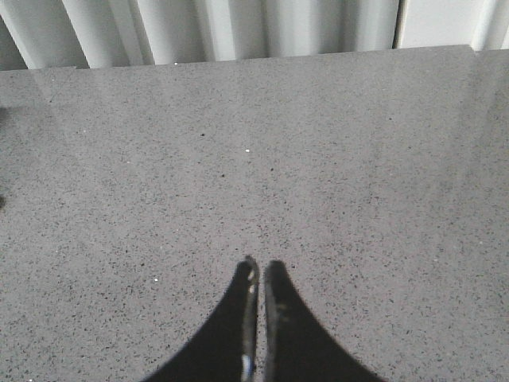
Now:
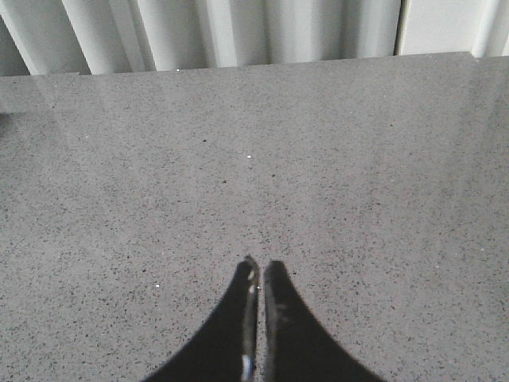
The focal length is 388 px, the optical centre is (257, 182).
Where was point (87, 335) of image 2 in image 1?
[85, 329]
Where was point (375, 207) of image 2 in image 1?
[374, 200]
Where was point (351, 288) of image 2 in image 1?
[350, 281]
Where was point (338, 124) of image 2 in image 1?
[337, 118]
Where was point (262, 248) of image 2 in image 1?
[261, 242]
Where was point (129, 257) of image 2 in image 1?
[127, 251]
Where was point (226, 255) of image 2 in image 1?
[224, 249]
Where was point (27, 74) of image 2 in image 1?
[24, 68]
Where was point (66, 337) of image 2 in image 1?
[65, 331]
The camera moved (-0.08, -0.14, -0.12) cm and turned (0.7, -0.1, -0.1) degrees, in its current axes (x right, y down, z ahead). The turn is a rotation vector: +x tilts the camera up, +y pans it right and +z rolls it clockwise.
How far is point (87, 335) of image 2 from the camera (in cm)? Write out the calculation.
Same point in image 1: (85, 329)
Lens distortion: small
Without the rotation = (85, 329) rotated by (-0.7, 0.1, 0.1) degrees = (85, 334)
Parallax in x = 85 - 87 = -2 px, too small to triangulate
Estimated depth ≈ 34.5 cm
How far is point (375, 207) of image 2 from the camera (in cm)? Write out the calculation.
Same point in image 1: (374, 200)
Lens distortion: small
Without the rotation = (374, 200) rotated by (-0.7, 0.1, 0.1) degrees = (375, 205)
Parallax in y = 205 - 207 = -2 px, too small to triangulate
Estimated depth ≈ 42.3 cm
